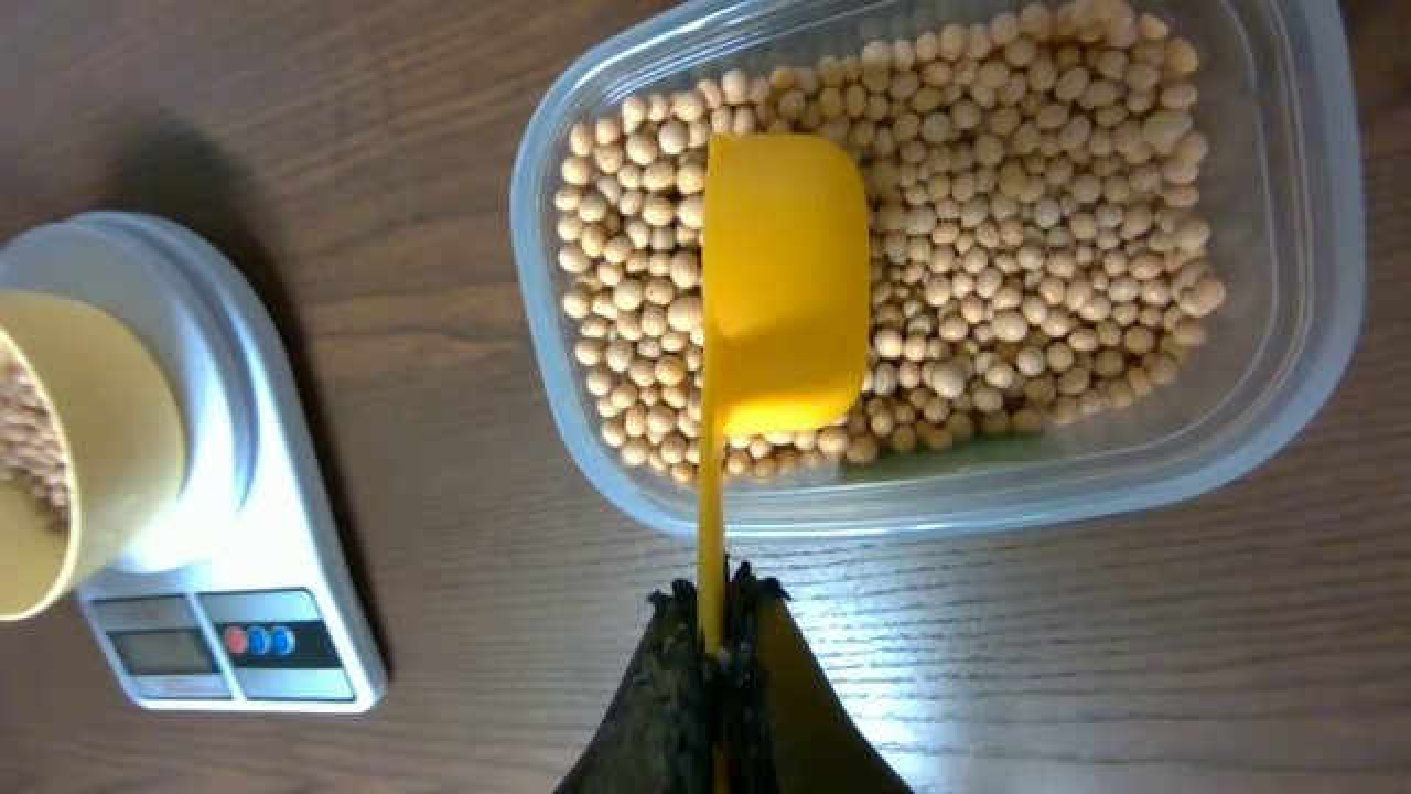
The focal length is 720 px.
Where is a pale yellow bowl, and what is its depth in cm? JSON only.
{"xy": [91, 365], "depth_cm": 23.3}
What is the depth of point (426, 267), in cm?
26.3
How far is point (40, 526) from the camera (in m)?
0.280
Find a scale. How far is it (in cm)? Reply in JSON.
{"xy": [223, 614], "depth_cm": 30.4}
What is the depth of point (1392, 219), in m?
0.174
